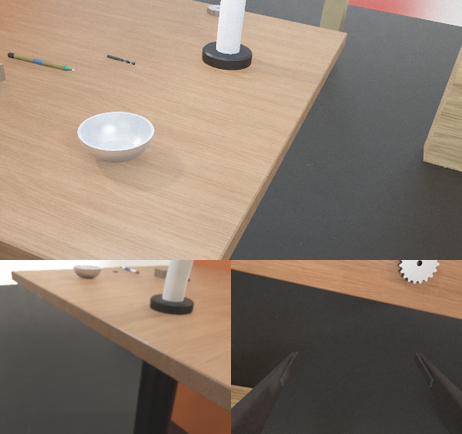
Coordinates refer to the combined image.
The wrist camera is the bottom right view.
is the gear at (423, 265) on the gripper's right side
Yes.
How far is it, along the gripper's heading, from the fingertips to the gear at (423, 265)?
0.09m more.
